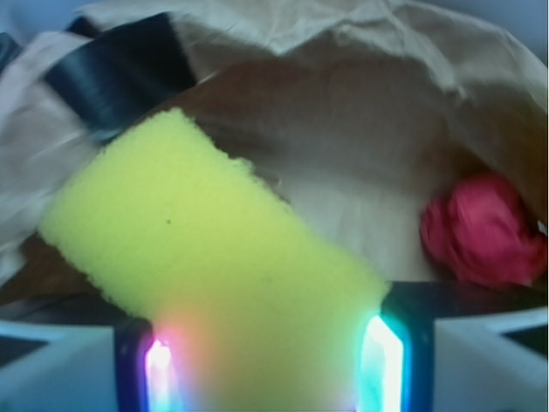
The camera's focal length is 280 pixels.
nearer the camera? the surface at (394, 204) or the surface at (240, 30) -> The surface at (240, 30)
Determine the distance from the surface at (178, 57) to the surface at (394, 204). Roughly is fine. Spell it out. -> Six inches
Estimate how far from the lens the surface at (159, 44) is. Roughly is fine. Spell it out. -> Three inches
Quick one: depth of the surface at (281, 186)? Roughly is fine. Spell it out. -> Seven inches
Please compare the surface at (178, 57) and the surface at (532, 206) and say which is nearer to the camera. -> The surface at (178, 57)
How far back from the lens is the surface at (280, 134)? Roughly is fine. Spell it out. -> Seven inches
